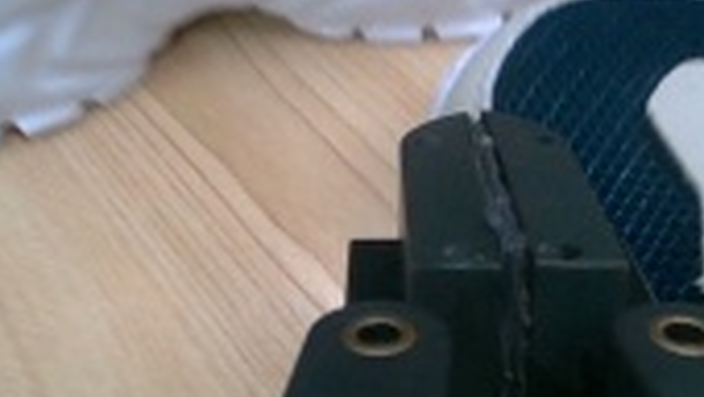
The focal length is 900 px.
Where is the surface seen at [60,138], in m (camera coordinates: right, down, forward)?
(-0.062, -0.013, 0.197)

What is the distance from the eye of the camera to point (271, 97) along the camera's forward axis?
19.3 cm

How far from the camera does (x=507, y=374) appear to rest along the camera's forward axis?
3.13 inches

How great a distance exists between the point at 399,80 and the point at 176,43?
54 mm

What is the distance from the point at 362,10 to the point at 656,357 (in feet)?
0.441

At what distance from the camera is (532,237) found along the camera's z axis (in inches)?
3.21

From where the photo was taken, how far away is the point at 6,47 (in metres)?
0.181

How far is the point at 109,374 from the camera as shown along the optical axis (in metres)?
0.166

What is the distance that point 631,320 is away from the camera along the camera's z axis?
0.238 ft

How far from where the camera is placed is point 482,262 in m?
0.079

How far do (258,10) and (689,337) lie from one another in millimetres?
154

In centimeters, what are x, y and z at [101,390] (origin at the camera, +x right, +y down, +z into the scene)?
(-4.4, 3.4, 16.5)

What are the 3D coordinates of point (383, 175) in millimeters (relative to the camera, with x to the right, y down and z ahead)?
(6, -5, 178)

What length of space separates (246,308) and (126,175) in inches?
1.67

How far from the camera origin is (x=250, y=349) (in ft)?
0.537

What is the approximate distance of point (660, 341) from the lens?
7.0 cm

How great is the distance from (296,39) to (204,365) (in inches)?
3.02
